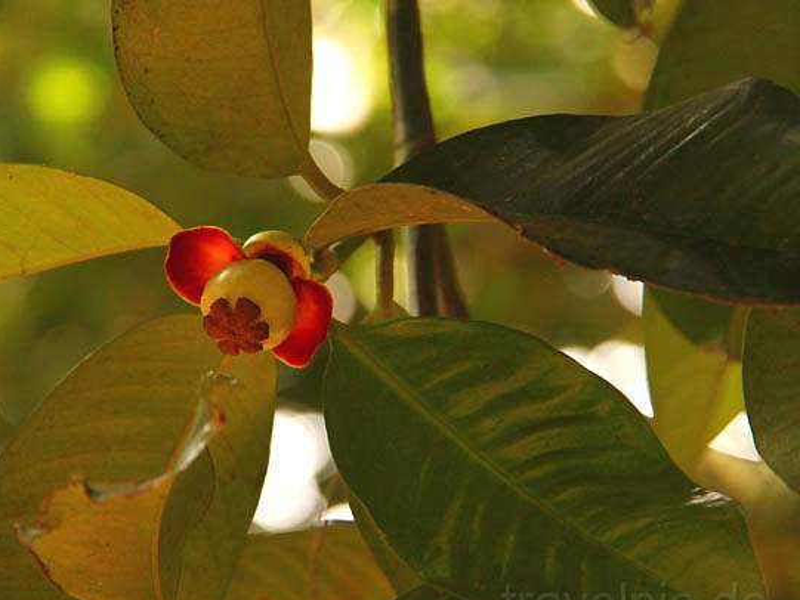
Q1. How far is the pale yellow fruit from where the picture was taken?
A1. About 664 mm.

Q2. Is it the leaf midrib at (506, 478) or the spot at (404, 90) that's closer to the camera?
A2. The leaf midrib at (506, 478).

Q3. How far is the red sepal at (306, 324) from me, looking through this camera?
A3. About 682 mm.

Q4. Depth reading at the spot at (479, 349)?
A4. About 660 mm.

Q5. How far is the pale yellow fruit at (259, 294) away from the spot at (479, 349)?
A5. About 62 mm.

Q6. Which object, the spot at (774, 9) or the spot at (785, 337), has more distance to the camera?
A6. The spot at (774, 9).

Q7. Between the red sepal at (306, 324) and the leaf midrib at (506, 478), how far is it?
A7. About 76 mm.

